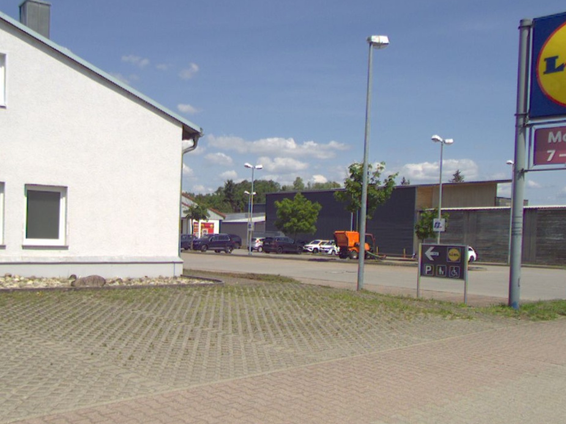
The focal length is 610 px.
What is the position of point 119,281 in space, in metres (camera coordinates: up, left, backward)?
(-1.44, 3.56, -12.79)

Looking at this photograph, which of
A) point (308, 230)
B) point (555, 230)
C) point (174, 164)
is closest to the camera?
point (174, 164)

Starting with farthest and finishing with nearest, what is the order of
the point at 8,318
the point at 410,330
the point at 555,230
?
1. the point at 555,230
2. the point at 410,330
3. the point at 8,318

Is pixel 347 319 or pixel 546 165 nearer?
pixel 347 319

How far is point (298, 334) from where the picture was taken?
834 centimetres

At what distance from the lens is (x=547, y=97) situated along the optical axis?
13.0 m

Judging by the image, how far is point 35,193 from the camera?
13306mm

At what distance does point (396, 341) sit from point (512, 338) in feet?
6.55

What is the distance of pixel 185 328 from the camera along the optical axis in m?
8.05

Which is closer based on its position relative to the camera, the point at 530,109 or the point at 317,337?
the point at 317,337

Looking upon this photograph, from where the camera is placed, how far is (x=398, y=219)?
70061 millimetres

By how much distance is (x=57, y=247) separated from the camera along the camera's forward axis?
1344 centimetres

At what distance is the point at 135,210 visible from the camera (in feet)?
48.9

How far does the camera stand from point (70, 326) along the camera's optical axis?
7.54 m

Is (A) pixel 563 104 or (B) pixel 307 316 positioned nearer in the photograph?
(B) pixel 307 316

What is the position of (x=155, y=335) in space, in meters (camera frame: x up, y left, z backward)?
(-1.50, 1.61, -7.44)

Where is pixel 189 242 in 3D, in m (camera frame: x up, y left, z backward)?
(-2.52, 7.92, -50.78)

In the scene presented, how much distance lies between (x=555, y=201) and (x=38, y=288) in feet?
187

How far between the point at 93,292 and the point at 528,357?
7.06 meters

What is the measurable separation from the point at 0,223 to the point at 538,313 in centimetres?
1101

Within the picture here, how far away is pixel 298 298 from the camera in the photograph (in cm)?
1197

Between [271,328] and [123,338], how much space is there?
2317 mm

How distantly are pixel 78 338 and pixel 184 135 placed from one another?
10071 millimetres
